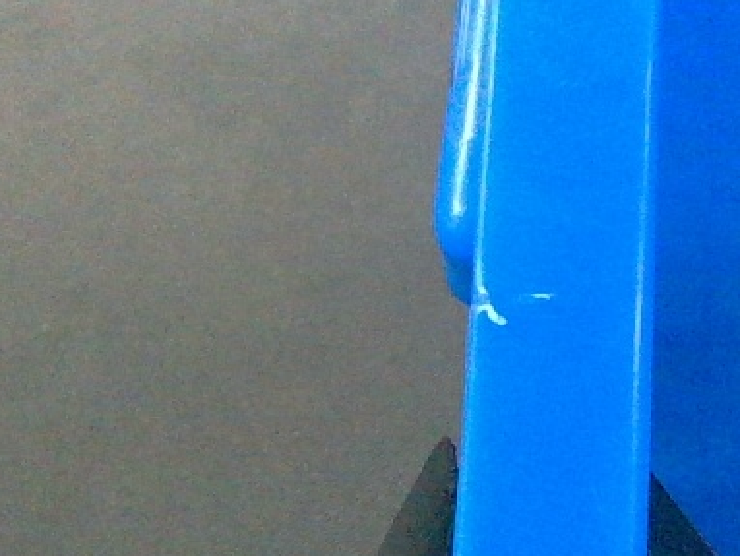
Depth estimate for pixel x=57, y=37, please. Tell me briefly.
Along the camera's viewing axis, pixel x=57, y=37 is 0.797m out.
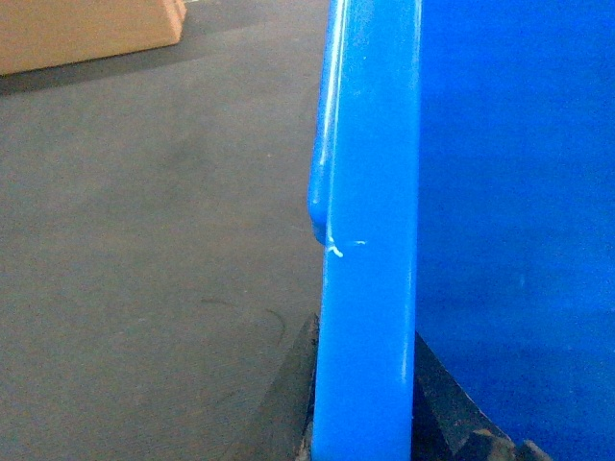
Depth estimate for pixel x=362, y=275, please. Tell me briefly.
Along the camera's viewing axis, pixel x=362, y=275 is 0.066m out.
